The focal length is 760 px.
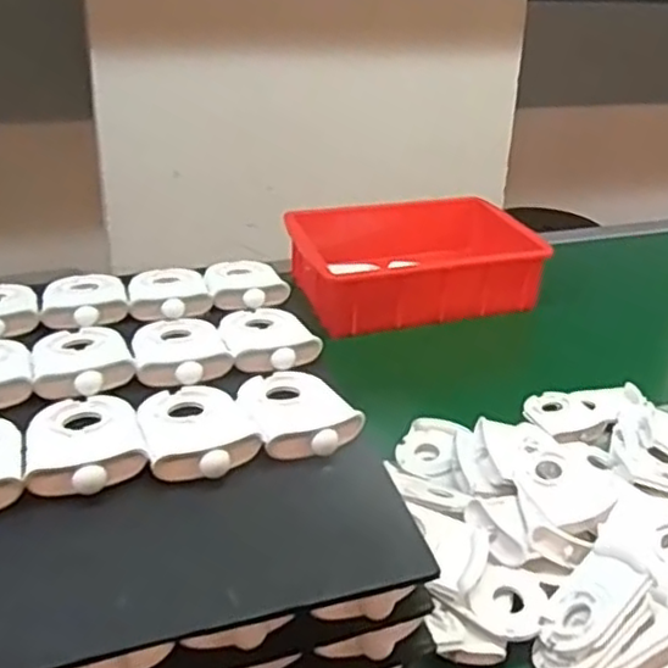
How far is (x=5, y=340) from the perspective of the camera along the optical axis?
53.0 cm

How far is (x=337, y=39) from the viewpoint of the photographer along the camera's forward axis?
124.1 centimetres

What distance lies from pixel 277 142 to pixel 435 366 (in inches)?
25.00

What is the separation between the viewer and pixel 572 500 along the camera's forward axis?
591mm

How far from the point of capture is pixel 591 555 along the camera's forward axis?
0.545 meters

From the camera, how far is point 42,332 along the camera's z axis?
1.802ft

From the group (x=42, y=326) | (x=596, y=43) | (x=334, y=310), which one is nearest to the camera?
(x=42, y=326)

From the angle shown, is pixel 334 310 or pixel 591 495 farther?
pixel 334 310

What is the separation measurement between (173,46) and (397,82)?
1.279ft

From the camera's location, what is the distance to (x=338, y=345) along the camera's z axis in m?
0.863

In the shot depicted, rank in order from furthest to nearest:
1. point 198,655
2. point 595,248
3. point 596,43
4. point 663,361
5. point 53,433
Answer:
point 596,43
point 663,361
point 595,248
point 53,433
point 198,655

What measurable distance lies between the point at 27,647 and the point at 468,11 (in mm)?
1217

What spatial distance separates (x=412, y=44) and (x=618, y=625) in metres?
1.045

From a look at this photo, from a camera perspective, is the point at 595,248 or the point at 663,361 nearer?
the point at 595,248

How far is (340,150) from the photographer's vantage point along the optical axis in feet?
4.449

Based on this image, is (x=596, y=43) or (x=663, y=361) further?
(x=596, y=43)

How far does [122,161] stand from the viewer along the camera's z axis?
4.219 feet

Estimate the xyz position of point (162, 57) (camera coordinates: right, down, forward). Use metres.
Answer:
(-0.276, -0.446, 1.200)

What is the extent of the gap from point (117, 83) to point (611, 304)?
0.917 metres

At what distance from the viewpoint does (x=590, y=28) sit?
2006 millimetres

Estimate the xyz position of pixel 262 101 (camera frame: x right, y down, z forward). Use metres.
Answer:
(-0.123, -0.402, 1.281)

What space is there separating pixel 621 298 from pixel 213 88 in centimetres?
79.8

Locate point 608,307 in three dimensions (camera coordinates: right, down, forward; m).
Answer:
(0.489, -0.047, 1.317)
